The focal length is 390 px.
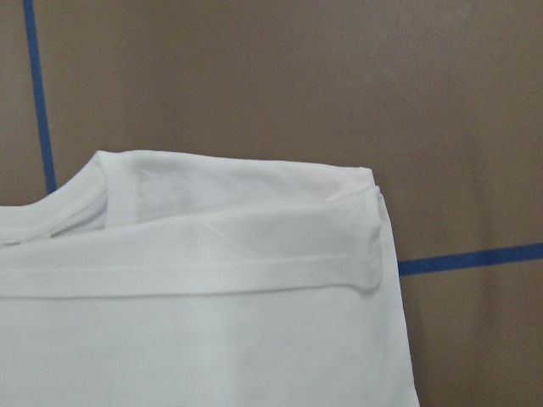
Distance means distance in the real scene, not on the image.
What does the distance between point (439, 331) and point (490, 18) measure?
210 mm

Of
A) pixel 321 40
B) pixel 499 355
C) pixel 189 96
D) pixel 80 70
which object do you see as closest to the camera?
pixel 499 355

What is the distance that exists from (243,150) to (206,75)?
0.216 ft

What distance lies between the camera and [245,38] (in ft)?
0.966

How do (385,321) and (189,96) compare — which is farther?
(189,96)

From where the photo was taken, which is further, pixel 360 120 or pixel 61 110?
pixel 61 110

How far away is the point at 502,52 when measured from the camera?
255mm

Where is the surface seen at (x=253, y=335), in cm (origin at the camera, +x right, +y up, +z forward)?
(-1.4, -9.5, 28.0)

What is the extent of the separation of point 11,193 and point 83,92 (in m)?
0.109

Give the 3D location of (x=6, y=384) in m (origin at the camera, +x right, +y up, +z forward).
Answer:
(-0.224, -0.154, 0.328)

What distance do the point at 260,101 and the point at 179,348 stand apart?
193 millimetres

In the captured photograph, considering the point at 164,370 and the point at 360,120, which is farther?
the point at 164,370

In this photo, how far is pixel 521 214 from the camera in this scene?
0.250 metres

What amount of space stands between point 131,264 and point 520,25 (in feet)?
1.051

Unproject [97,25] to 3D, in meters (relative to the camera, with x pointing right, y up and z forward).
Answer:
(-0.145, 0.147, 0.324)

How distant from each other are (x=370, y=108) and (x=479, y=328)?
0.162 meters

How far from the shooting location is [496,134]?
0.834ft

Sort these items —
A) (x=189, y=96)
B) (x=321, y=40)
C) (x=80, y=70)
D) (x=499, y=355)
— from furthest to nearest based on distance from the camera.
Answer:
(x=80, y=70) > (x=189, y=96) > (x=321, y=40) > (x=499, y=355)

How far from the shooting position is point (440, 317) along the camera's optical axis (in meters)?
0.259

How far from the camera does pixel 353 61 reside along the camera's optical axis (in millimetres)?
276

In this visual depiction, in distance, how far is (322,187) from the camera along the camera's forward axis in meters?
0.275

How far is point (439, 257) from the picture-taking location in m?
0.260

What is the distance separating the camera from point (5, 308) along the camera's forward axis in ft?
1.090
